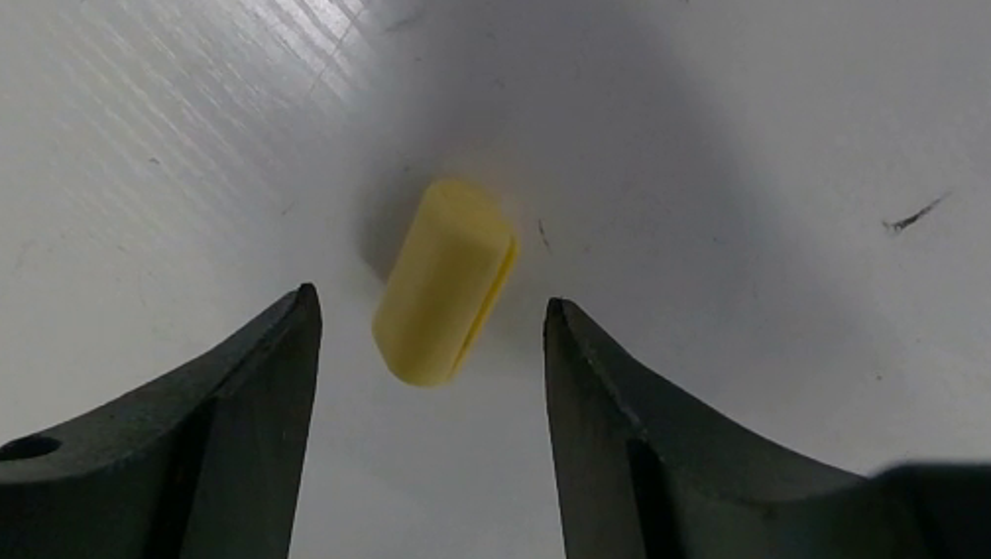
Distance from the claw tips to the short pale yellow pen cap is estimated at 1.3 cm.
